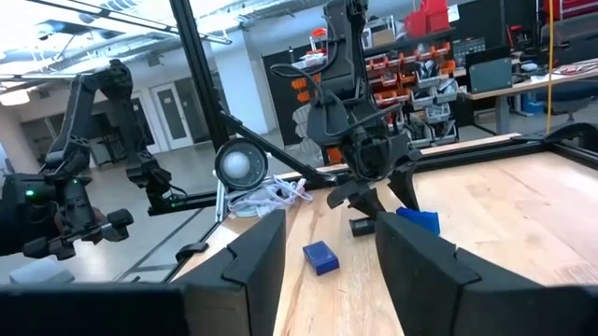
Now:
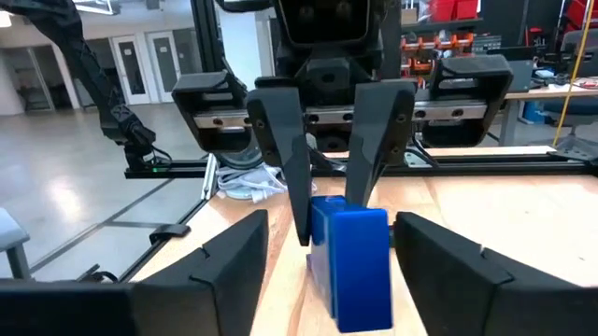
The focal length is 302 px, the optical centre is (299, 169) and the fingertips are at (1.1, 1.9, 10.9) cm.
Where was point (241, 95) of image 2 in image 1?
[238, 130]
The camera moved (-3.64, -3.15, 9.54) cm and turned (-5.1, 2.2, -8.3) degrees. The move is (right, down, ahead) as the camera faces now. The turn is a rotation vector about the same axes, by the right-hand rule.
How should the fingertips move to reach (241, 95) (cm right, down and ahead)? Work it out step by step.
Same point in image 1: (238, 130)
Lens distortion: small
Corrected for the turn = (238, 130) rotated by (5.1, -2.2, 8.3) degrees = (233, 92)
Disparity in x = 233 - 241 = -8 px, too small to triangulate
Estimated depth ≈ 18.6 cm
Right of the camera = (x - centre x) · depth / focal length = (241 - 299) · 18.6 / 302 = -3.6 cm
Down from the camera = (y - centre y) · depth / focal length = (95 - 169) · 18.6 / 302 = -4.6 cm
Offset = (right, down, depth) - fingertips = (-3.6, -4.6, 18.6) - (1.1, 1.9, 10.9) = (-4.7, -6.5, 7.7) cm
Would closing now pinch that exact spot? no
